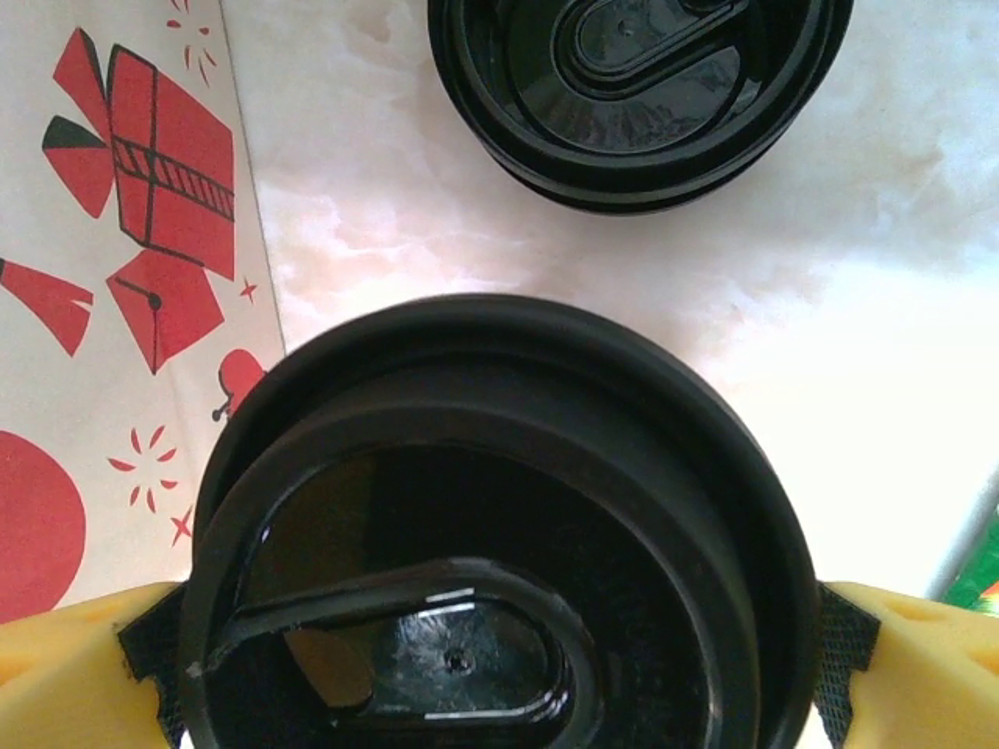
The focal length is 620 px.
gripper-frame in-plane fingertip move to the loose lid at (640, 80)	3.4 centimeters to the right, 7.4 centimeters up
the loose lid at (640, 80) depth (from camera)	14.8 centimeters
